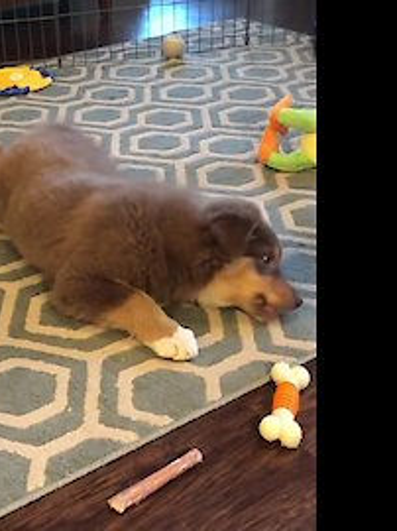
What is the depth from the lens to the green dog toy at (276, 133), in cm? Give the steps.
Edges: (286, 94), (286, 172)
Physical size across the line of sight ≈ 23.3 cm
Size in pixels = 172 − 94 = 78 px
Focal length ≈ 800 px
Depth = focal length × physical size ÷ size in pixels = 800 × 23.3 ÷ 78 = 239.0 cm
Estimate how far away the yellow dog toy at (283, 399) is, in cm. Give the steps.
Edges: (295, 363), (282, 447)
Physical size across the line of sight ≈ 14.9 cm
Size in pixels = √((295 − 282)² + (447 − 363)²) = 85 px
Depth = focal length × physical size ÷ size in pixels = 800 × 14.9 ÷ 85 = 140.2 cm
